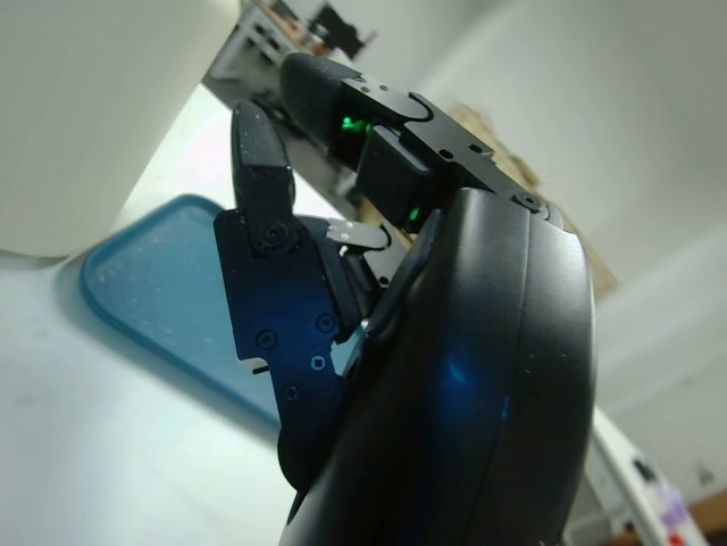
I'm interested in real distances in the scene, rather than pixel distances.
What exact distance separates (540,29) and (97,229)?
4.10 m

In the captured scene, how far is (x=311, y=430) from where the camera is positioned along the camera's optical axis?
0.07 metres

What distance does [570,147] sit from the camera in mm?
3290

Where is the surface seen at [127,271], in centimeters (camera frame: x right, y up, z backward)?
(-14.7, -0.3, -22.4)

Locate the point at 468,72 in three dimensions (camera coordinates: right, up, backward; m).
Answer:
(1.163, 1.926, -3.363)

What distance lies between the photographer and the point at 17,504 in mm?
124

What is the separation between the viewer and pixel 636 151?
319.4cm

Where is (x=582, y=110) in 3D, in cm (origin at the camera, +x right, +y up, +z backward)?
(218.1, 147.2, -319.0)

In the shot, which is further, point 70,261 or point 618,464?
point 618,464

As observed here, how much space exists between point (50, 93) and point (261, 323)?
0.13 m

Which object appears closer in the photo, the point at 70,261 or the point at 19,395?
the point at 19,395

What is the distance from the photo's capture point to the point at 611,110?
313.6 cm

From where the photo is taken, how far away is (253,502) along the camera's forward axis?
192 mm

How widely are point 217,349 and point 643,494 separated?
1.49 m

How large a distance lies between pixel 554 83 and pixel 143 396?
4044 mm

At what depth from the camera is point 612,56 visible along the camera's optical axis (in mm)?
3013

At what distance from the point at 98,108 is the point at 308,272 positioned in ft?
0.42

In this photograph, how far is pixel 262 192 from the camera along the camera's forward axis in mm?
81

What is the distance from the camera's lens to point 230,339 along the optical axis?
9.82 inches

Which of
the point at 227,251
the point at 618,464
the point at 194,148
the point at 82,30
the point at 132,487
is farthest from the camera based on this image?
the point at 618,464

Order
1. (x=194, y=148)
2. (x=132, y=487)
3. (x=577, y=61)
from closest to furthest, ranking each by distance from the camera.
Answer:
(x=132, y=487) → (x=194, y=148) → (x=577, y=61)

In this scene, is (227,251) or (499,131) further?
(499,131)

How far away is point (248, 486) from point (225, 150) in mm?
388
